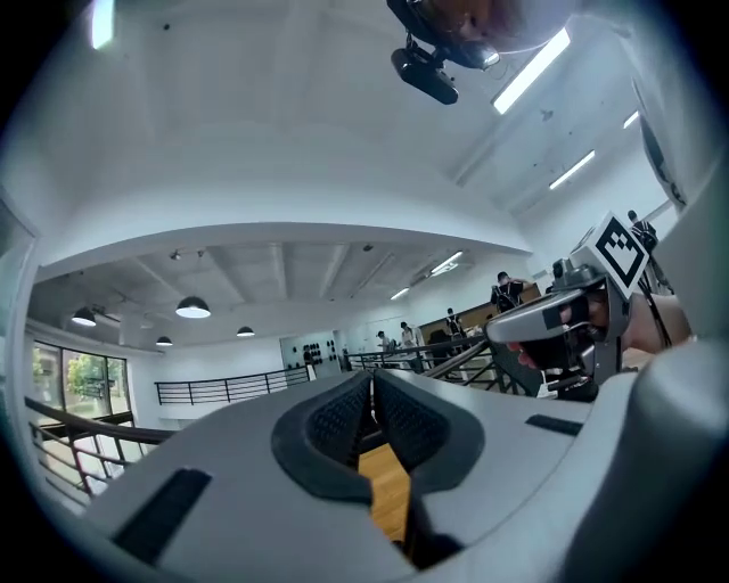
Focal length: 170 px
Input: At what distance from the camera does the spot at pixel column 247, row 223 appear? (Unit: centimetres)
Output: roughly 92.5 cm
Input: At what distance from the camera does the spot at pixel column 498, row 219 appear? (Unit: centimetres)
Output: roughly 296.2 cm
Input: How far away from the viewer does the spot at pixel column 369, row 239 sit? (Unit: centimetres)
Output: roughly 146.3 cm
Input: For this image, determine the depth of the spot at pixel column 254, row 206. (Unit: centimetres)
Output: roughly 98.4 cm
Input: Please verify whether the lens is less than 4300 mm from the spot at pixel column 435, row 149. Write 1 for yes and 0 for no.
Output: 1
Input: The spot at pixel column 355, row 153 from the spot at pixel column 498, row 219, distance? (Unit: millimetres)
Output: roughly 3191 mm
